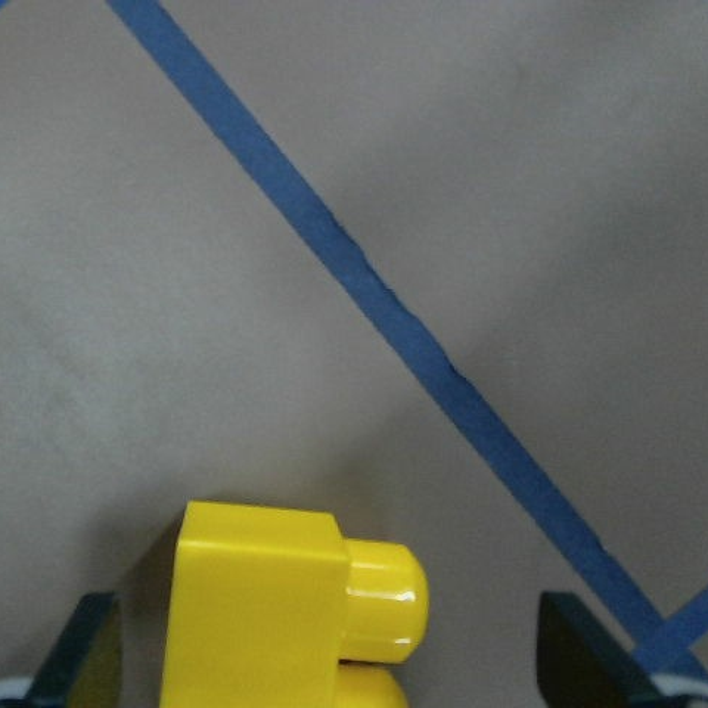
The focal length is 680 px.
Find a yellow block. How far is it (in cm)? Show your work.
Pixel: (279, 598)
Edges: (171, 603), (424, 627)
Apparent size = √((424 − 171)² + (627 − 603)²) = 254 px
Physical size ≈ 5.7 cm
Distance = focal length × physical size ÷ apparent size = 680 × 5.7 ÷ 254 = 15.3 cm
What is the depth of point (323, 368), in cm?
17.4
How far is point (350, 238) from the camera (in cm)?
17.3
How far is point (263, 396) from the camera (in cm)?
17.4
